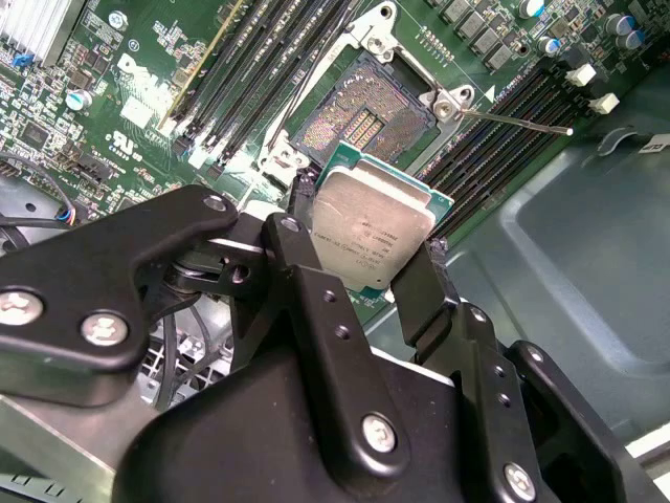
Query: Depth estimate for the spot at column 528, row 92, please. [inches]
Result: About 8.1 inches.
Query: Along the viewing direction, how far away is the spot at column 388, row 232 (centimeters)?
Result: About 14.8 centimeters.
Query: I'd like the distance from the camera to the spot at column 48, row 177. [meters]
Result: About 0.207 meters.
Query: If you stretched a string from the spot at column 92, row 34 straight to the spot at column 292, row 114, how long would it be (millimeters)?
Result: About 100 millimeters.
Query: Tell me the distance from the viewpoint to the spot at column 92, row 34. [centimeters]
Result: About 19.2 centimeters.
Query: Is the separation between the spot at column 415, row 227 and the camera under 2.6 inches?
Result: No.
